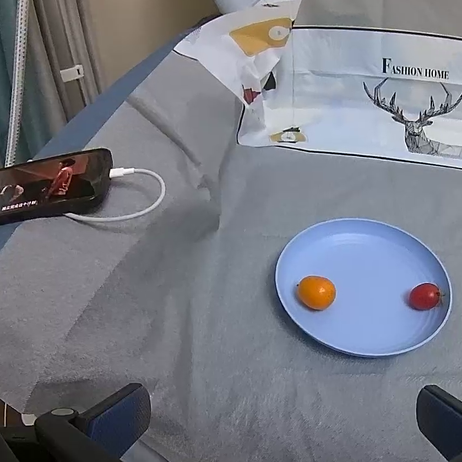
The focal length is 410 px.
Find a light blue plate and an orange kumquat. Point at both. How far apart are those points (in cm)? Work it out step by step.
Light blue plate: pixel (370, 252), depth ≈ 46.7 cm
Orange kumquat: pixel (316, 292), depth ≈ 40.4 cm
Gap across the image ≈ 8.1 cm
Depth gap = 46.7 − 40.4 = 6.3 cm
Total distance = √(gap across the image² + depth gap²) = √(8.1² + 6.3²) = 10.3 cm
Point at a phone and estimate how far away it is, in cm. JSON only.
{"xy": [34, 190], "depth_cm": 29.2}
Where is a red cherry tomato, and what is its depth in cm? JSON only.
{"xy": [425, 296], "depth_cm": 40.7}
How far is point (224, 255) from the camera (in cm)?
47.5
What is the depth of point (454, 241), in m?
0.50
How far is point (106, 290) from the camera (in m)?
0.28
